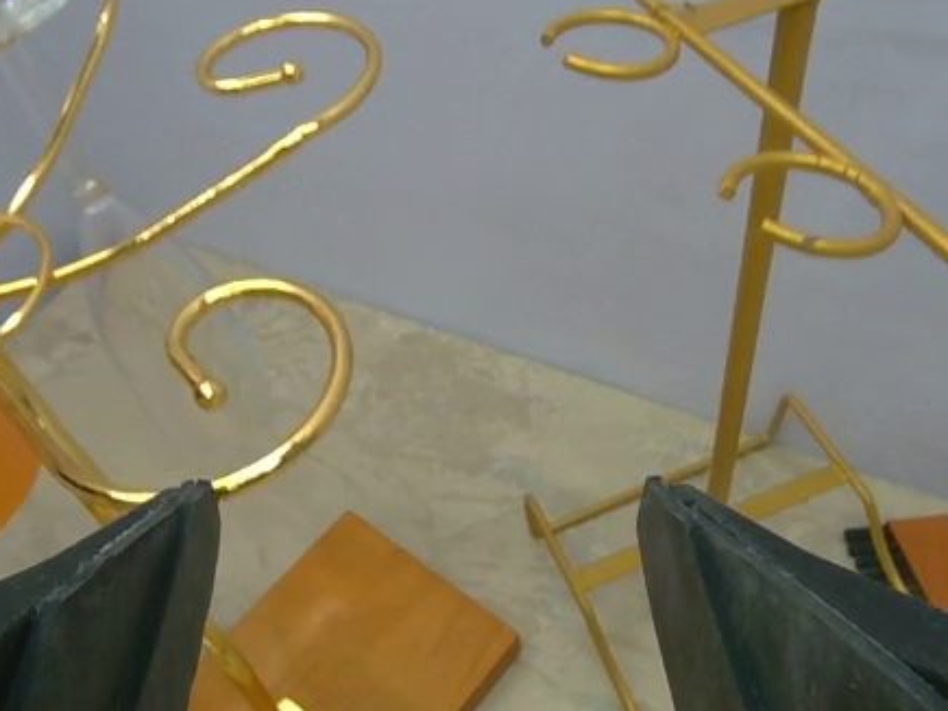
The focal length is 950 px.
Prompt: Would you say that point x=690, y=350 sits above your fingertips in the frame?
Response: Yes.

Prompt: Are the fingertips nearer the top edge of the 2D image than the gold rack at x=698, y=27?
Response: No.

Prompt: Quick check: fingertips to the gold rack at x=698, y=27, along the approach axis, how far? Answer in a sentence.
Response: Along the tool axis, the gold rack at x=698, y=27 sits beyond the tool tip by 5.5 inches.

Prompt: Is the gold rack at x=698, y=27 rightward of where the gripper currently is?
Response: Yes

